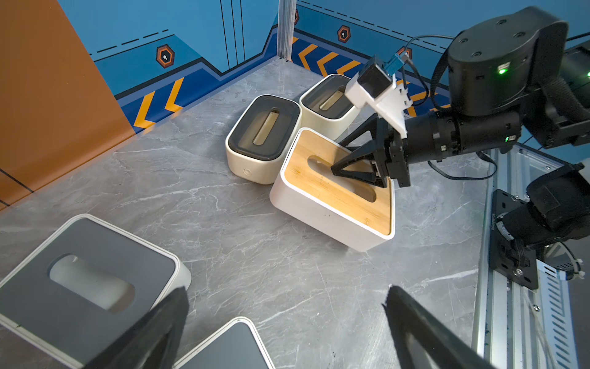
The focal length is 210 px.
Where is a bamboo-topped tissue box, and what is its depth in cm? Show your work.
Pixel: (347, 208)
Opposite edges: (283, 163), (394, 222)
Span in pixels = sqrt((394 - 283)**2 + (222 - 163)**2) = 126 px
Physical span ~ 17.5 cm
Distance = focal length * physical span / span in pixels = 210 * 17.5 / 126 = 29.2 cm
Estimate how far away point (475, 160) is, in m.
0.53
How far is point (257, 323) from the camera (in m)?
0.29
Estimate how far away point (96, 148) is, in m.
0.45
